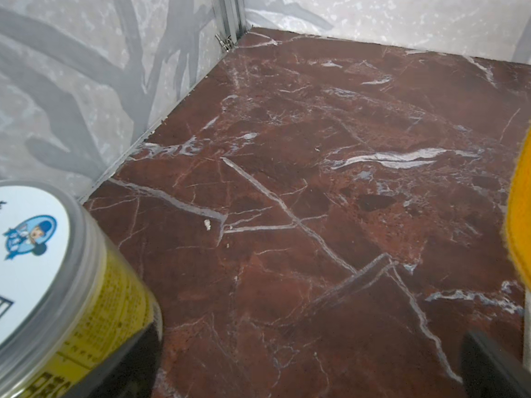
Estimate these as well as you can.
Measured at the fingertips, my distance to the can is 9.6 centimetres.
